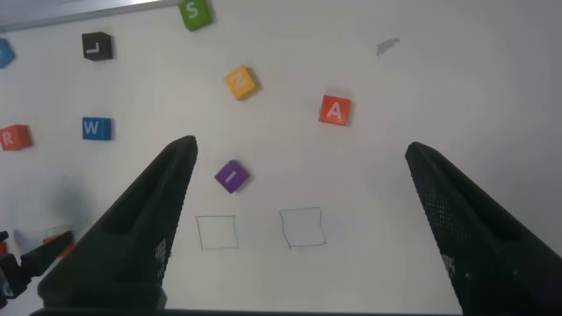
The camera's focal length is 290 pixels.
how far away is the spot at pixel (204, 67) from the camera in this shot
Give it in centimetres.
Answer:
about 35.3 cm
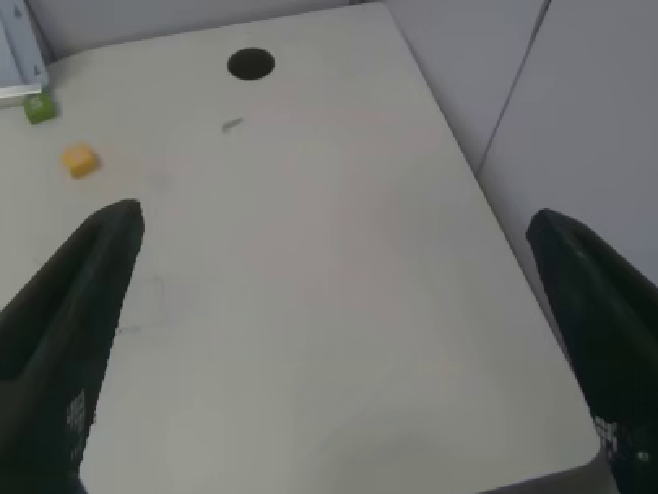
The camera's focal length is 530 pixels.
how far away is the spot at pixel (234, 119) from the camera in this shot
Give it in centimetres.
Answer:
about 60.2 cm
